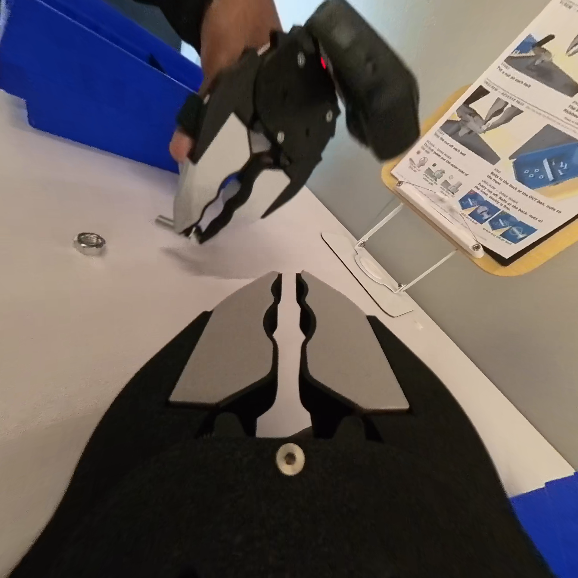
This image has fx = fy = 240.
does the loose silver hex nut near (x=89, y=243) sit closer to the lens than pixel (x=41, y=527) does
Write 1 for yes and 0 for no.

0

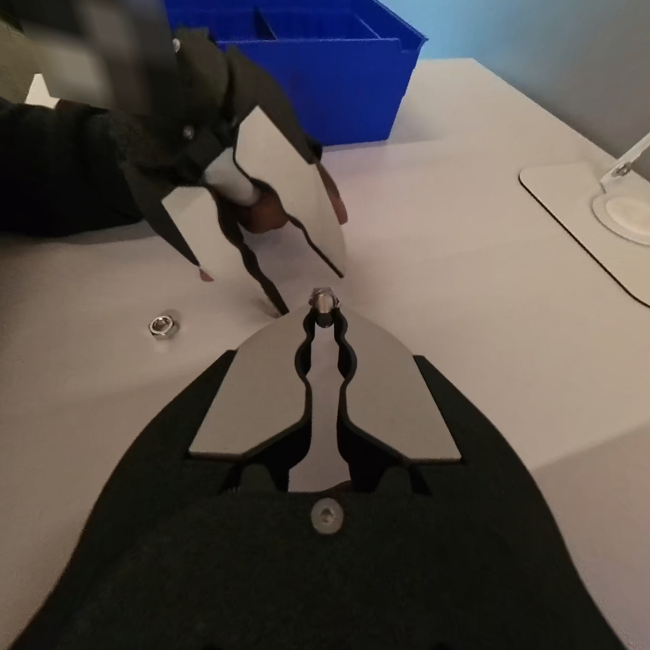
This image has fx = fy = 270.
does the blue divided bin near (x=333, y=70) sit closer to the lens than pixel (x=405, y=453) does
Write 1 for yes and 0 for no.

0

